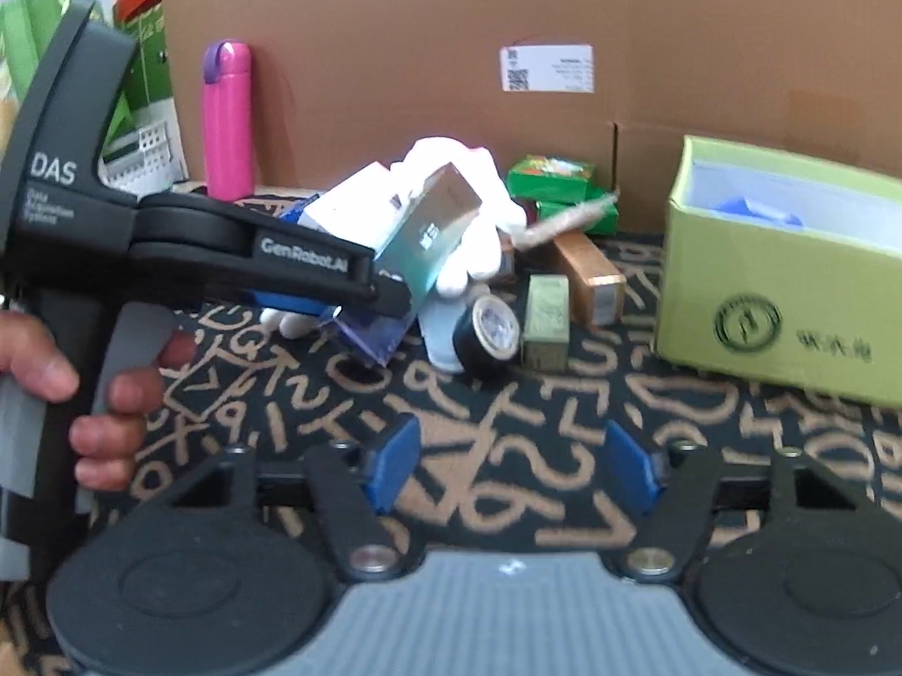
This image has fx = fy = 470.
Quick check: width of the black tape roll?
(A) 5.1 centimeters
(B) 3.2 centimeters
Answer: (B) 3.2 centimeters
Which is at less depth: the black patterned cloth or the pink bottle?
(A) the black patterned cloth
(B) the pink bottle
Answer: (A) the black patterned cloth
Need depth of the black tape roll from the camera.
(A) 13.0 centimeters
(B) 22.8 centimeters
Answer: (B) 22.8 centimeters
